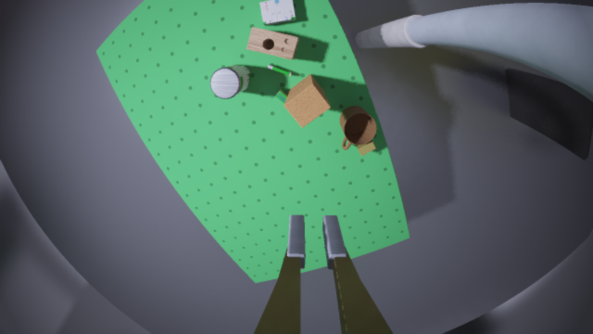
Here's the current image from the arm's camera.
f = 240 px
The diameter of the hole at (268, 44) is 0.027 metres.
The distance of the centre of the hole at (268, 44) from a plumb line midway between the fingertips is 0.143 metres.
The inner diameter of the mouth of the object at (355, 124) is 0.080 metres.
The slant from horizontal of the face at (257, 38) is 0°.
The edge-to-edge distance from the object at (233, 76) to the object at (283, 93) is 0.078 metres.
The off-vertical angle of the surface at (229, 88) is 90°.
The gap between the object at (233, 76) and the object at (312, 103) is 0.106 metres.
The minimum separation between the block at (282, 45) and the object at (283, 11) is 0.015 metres.
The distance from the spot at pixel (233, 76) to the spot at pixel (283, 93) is 0.132 metres.
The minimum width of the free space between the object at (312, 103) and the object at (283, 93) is 0.009 metres.
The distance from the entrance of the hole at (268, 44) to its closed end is 0.042 metres.
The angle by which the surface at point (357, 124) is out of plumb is 90°.
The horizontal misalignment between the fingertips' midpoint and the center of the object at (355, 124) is 0.153 metres.
